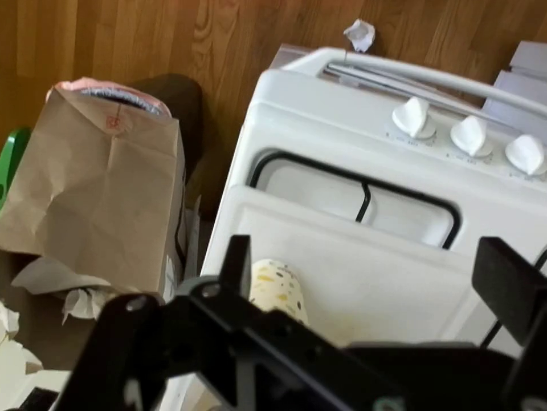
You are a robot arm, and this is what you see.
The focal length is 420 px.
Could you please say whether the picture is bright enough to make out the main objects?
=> Yes, the lighting is bright enough to make out the main objects clearly.
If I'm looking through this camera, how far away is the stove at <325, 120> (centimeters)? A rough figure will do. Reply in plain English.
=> The estimated depth of the stove at <325, 120> from the camera is 45 centimetres.
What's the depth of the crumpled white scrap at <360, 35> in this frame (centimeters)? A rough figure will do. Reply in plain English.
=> The camera depth at the crumpled white scrap at <360, 35> is 133 centimetres.
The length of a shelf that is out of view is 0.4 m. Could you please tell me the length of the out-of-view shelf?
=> The shelf's length is given as 0.4 m.
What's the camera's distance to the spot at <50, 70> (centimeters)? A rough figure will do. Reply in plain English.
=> The spot at <50, 70> lies at roughly 137 centimetres from the camera.
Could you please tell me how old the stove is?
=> I can't tell the stove's age from this photo.
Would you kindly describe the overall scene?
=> A white stove with white knobs and dark grates is seen from above, beside a brown paper bag. There is a wood floor behind them with a crumpled white scrap on it, and dark gripper parts cover the bottom of the view.
